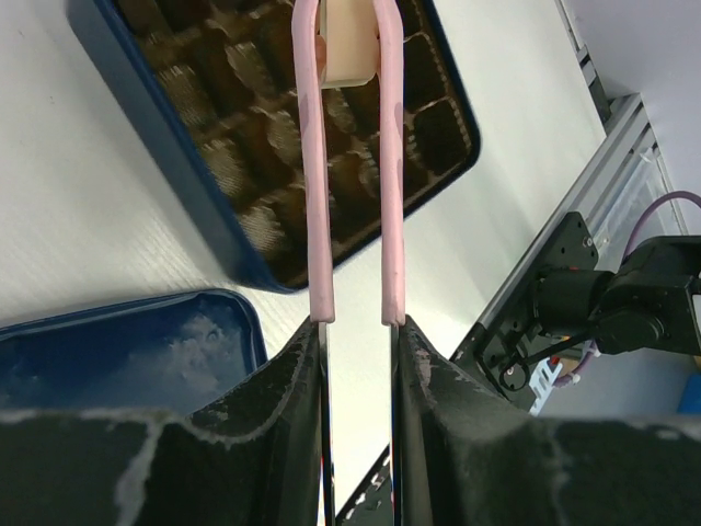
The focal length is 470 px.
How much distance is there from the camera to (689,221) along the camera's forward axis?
2.052 ft

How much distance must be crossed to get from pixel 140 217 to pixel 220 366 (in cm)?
9.5

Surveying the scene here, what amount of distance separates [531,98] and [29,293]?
0.426 m

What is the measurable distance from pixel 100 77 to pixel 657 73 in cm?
58.0

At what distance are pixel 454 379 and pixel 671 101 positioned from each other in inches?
24.44

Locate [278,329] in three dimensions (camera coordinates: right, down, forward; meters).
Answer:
(-0.045, 0.042, 0.301)

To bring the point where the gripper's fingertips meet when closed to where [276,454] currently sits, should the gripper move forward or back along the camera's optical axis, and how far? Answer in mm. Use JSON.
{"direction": "back", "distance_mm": 86}

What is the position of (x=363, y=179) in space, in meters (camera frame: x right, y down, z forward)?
(0.008, -0.054, 0.306)

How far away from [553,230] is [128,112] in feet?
1.280

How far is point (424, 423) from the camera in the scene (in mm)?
76

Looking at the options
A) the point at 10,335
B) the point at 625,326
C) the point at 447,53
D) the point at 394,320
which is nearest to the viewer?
the point at 394,320

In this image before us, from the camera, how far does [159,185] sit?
26.0 centimetres

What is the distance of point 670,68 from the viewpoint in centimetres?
52.3

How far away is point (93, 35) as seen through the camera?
0.776ft

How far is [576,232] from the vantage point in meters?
0.478

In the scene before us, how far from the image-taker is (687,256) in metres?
0.339

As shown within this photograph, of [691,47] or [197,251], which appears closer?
[197,251]

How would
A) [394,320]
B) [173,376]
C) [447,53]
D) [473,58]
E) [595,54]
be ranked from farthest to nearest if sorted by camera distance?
[595,54]
[473,58]
[447,53]
[173,376]
[394,320]

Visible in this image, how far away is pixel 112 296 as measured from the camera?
0.813 feet

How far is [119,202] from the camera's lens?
0.249m

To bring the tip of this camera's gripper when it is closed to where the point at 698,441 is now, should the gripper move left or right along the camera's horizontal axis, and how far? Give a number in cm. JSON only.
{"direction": "right", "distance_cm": 2.1}

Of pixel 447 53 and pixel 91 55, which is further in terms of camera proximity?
pixel 447 53

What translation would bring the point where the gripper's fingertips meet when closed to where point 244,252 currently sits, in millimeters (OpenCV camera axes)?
(-58, -25, 101)

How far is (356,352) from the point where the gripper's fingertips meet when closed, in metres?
0.192

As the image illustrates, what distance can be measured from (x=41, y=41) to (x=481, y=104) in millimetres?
315

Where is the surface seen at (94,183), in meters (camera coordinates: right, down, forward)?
(-0.129, -0.040, 0.242)

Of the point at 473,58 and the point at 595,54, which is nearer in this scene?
the point at 473,58
